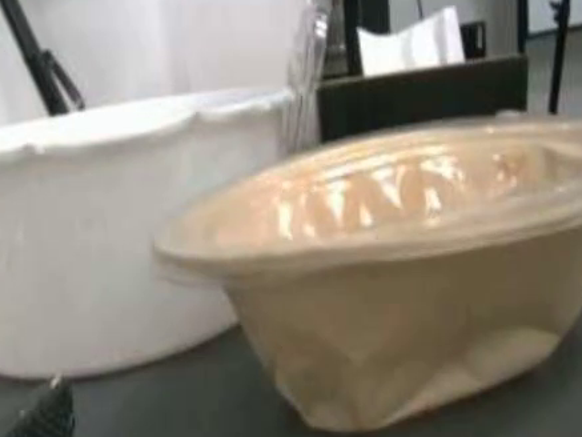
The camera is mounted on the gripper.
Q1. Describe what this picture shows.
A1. A beige bowl with a shiny clear cover sits on a dark surface beside a large white round container, with a black object and other items behind them.

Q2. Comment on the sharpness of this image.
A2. Soft and somewhat blurry

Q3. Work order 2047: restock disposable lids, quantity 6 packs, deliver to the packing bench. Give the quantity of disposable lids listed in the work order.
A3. The work order lists 6 packs of disposable lids.

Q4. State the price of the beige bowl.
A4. The photo doesn't show what the bowl cost, so I can't tell.

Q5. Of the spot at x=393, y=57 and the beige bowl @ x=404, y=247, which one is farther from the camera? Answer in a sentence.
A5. The spot at x=393, y=57 is further away.

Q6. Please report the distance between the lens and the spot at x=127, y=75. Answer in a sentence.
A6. Its depth is about 81.9 centimetres.

